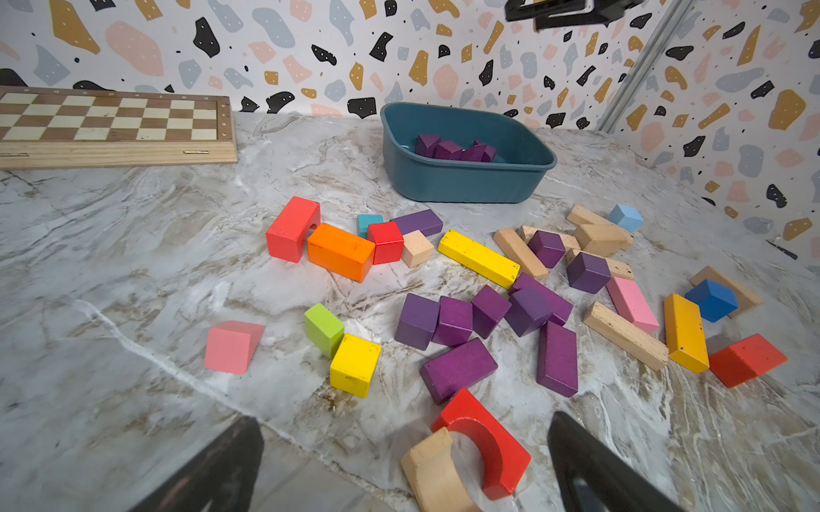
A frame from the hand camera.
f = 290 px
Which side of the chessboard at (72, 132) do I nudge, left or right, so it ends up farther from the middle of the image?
right
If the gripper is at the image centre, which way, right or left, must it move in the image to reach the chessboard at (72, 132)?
left
